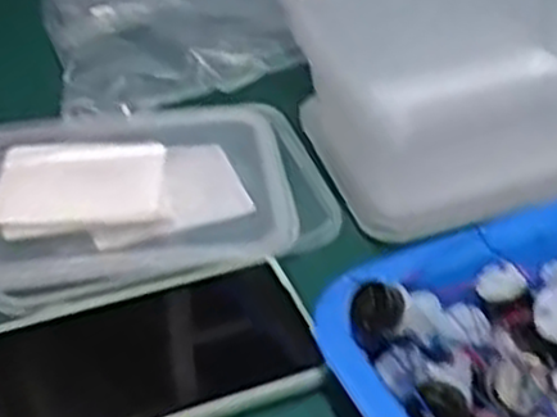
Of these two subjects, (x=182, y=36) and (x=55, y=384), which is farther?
(x=182, y=36)

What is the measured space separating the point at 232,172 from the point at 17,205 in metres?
0.102

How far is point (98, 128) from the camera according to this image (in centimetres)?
51.6

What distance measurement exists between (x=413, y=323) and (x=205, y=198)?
13.2 centimetres

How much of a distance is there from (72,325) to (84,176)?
8.2 cm

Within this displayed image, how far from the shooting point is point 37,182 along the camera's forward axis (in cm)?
47.9

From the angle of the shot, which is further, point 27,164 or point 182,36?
point 182,36

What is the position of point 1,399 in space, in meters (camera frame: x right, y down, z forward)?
(-0.116, 0.080, 0.435)

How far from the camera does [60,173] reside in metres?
0.486

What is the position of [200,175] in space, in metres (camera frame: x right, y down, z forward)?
(-0.038, -0.016, 0.496)

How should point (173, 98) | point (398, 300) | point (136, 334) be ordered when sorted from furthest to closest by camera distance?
point (173, 98) > point (136, 334) > point (398, 300)

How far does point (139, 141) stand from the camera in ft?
1.688

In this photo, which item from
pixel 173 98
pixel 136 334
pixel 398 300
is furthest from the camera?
pixel 173 98

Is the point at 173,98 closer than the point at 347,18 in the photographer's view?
No

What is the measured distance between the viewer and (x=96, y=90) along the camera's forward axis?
0.538 meters

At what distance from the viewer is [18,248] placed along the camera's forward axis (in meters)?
0.451

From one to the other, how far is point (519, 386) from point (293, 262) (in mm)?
138

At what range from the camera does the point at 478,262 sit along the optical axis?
0.429 metres

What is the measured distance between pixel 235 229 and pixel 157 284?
48 millimetres

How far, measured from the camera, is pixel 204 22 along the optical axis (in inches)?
22.62

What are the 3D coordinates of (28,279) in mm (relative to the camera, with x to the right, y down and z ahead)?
(-107, 30, 441)

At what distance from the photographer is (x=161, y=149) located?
0.508 meters

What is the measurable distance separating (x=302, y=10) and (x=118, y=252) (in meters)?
0.142
